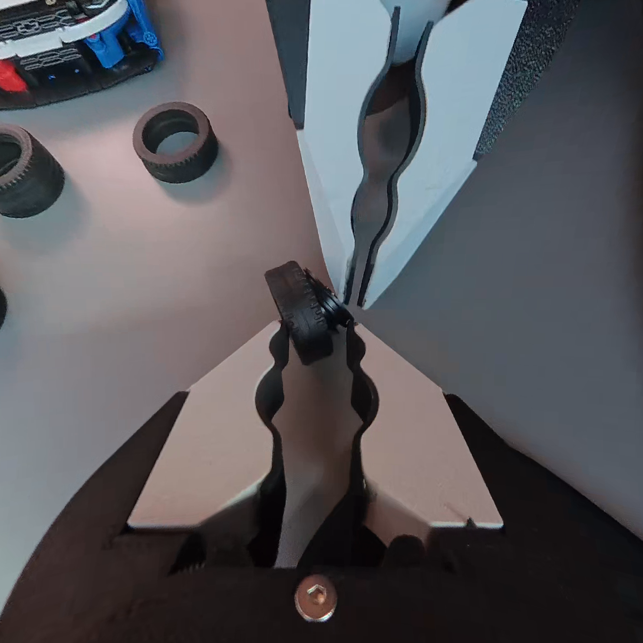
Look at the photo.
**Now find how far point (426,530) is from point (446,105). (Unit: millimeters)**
123 mm

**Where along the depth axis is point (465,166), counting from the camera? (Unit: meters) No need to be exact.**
0.12 m

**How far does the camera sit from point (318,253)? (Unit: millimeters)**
186 mm

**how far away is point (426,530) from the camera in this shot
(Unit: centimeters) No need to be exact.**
6 cm

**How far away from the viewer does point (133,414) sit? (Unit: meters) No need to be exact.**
0.16 m

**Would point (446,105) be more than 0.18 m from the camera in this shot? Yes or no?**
No

